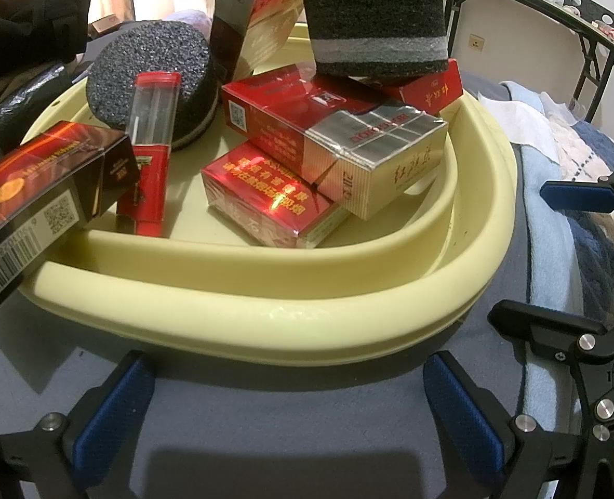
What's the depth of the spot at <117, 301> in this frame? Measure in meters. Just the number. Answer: 0.075
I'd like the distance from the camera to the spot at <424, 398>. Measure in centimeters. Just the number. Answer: 10.7
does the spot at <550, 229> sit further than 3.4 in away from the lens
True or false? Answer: True.
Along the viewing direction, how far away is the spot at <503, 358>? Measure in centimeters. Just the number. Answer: 11.7
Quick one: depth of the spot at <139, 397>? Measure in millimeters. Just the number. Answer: 90
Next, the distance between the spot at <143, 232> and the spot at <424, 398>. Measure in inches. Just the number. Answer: 5.2
